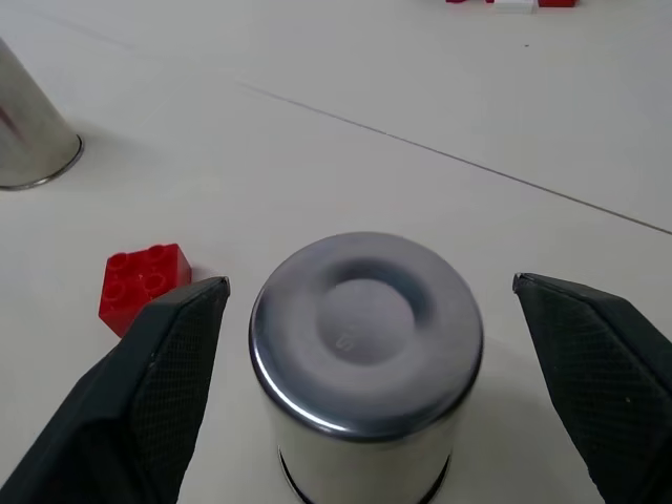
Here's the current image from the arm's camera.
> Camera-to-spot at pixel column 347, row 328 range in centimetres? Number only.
8.7
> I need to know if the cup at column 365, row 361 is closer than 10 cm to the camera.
yes
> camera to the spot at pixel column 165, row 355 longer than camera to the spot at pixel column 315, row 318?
no
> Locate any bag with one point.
not visible
